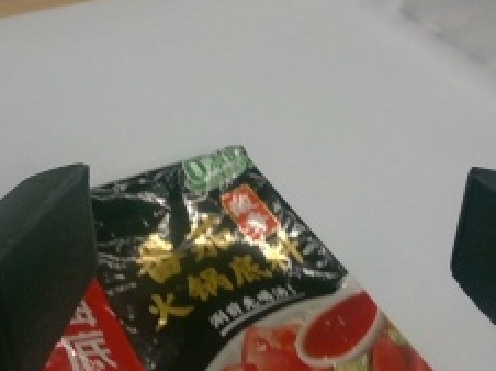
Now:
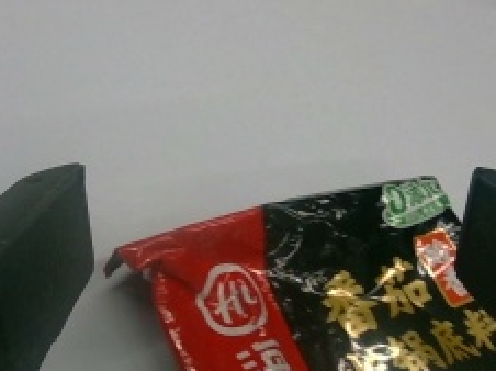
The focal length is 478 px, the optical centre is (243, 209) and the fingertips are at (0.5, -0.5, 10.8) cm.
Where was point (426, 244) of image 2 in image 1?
[232, 199]
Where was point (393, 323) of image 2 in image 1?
[197, 266]
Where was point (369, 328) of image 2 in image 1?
[174, 273]
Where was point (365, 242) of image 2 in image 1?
[172, 208]
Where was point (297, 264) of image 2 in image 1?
[106, 237]
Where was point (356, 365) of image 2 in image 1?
[158, 302]
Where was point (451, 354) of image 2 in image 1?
[242, 278]
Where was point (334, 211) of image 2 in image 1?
[137, 189]
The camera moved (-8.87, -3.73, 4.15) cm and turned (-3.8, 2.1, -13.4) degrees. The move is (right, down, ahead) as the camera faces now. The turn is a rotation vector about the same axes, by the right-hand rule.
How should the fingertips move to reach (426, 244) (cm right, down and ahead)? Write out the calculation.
Match in image 1: (232, 199)
Lens distortion: small
Without the rotation = (232, 199) rotated by (3.8, -2.1, 13.4) degrees = (221, 163)
Disparity in x = 221 - 426 = -205 px
Pixels from centre = 221 - 243 = -22 px
Depth = (focal length * move right - pixels from centre * move ahead) / disparity = (478 * (-8.87) - (-22) * 4.15) / (-205) = (-4239.86 - (-91.3)) / (-205) = -4148.56 / (-205) = 20.2 cm
Right of the camera = (x - centre x) * depth / focal length = (426 - 243) * 20.2 / 478 = 7.7 cm
Down from the camera = (y - centre y) * depth / focal length = (244 - 209) * 20.2 / 478 = 1.5 cm
Offset = (right, down, depth) - fingertips = (7.7, 1.5, 20.2) - (0.5, -0.5, 10.8) = (7.2, 2.0, 9.4) cm
If I closed now, would that point be between the fingertips? no
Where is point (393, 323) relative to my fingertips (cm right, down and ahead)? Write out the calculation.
Match in image 1: (197, 266)
Lens distortion: small
Without the rotation = (197, 266) rotated by (3.8, -2.1, 13.4) degrees = (171, 220)
Disparity in x = 171 - 393 = -222 px
Pixels from centre = 171 - 243 = -72 px
Depth = (focal length * move right - pixels from centre * move ahead) / disparity = (478 * (-8.87) - (-72) * 4.15) / (-222) = (-4239.86 - (-298.8)) / (-222) = -3941.06 / (-222) = 17.8 cm
Right of the camera = (x - centre x) * depth / focal length = (393 - 243) * 17.8 / 478 = 5.6 cm
Down from the camera = (y - centre y) * depth / focal length = (323 - 209) * 17.8 / 478 = 4.2 cm
Offset = (right, down, depth) - fingertips = (5.6, 4.2, 17.8) - (0.5, -0.5, 10.8) = (5.1, 4.7, 7.0) cm
If I closed now, would that point be between the fingertips? no
